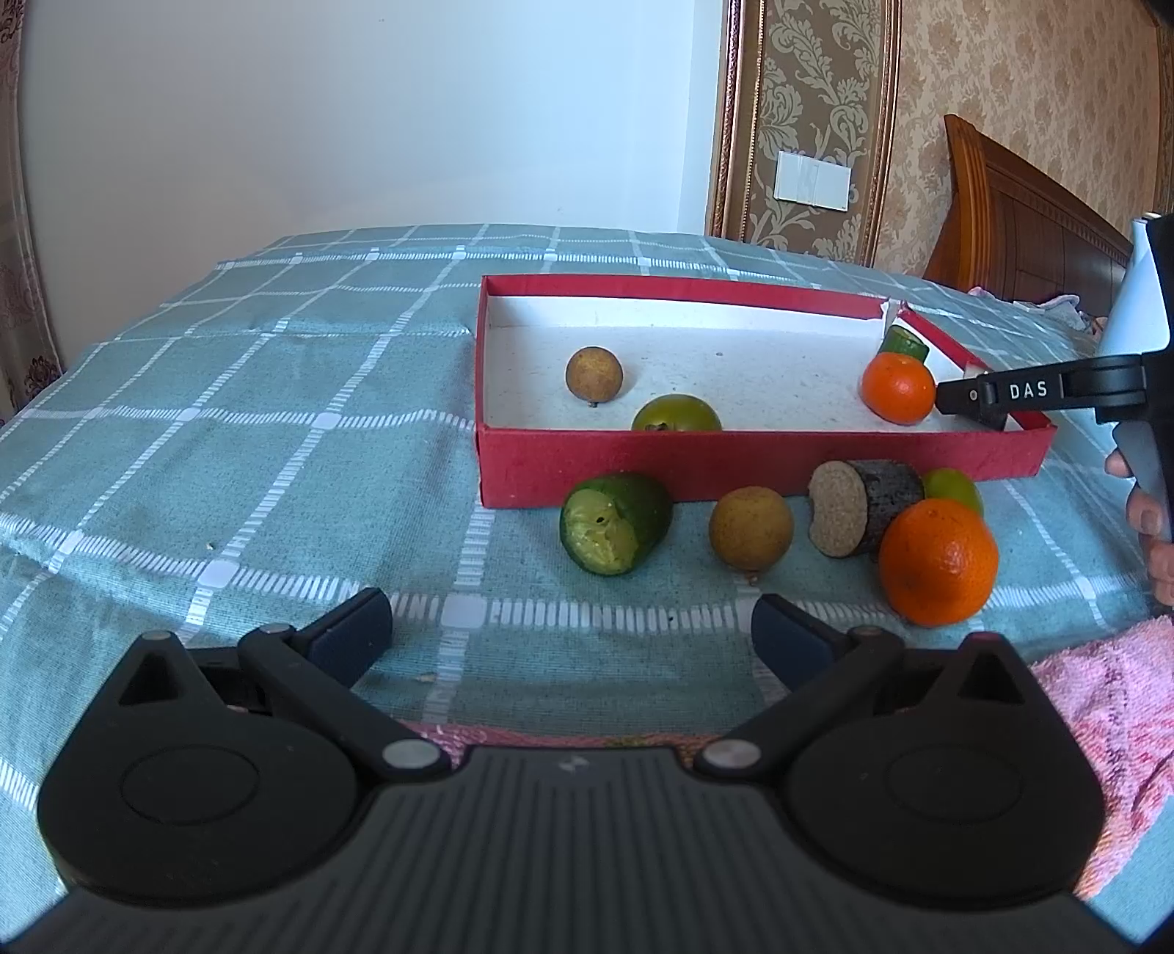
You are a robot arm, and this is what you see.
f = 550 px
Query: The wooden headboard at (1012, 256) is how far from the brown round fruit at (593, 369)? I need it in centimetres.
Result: It comes to 136.1cm.
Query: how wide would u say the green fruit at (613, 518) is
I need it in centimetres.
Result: It measures about 3.7cm.
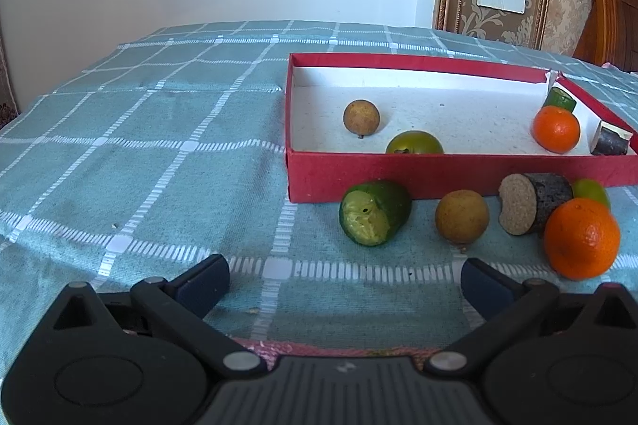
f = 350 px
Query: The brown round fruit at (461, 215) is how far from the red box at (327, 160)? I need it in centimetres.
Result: It comes to 7.3cm.
